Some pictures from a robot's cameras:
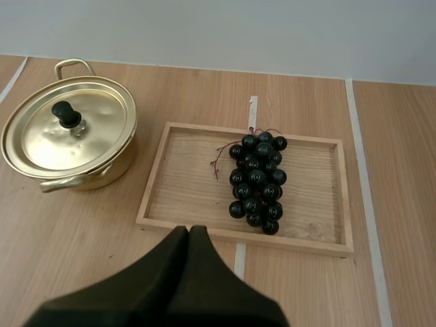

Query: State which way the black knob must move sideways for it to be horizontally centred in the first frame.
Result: Right
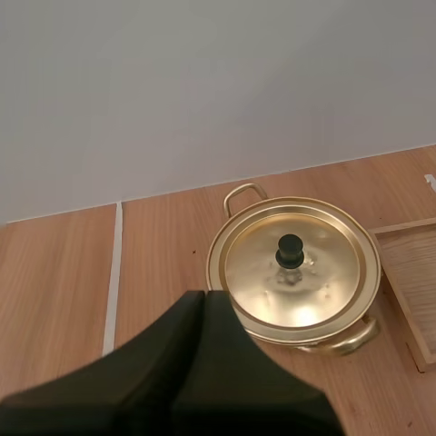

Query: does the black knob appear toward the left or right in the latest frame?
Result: Right
